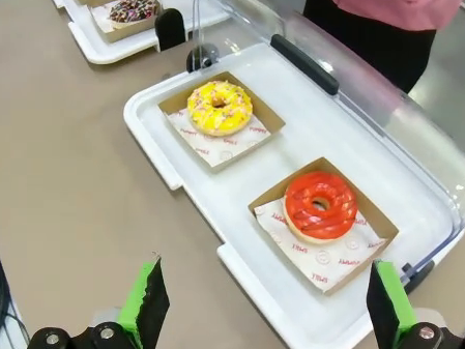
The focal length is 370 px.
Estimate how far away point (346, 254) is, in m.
0.44
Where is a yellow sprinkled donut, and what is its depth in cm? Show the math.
Pixel: (219, 106)
Edge pixels: (187, 108), (252, 108)
Apparent span = 252 − 187 = 65 px
Actual span ≈ 9.3 cm
Depth = focal length × actual span ÷ apparent span = 370 × 9.3 ÷ 65 = 52.9 cm
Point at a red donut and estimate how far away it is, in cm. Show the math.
Pixel: (319, 202)
Edge pixels: (285, 208), (356, 208)
Apparent span = 356 − 285 = 71 px
Actual span ≈ 8.9 cm
Depth = focal length × actual span ÷ apparent span = 370 × 8.9 ÷ 71 = 46.4 cm
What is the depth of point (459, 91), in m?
2.11
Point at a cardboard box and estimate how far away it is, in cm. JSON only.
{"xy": [377, 220], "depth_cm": 45.8}
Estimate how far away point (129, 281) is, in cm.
41.3
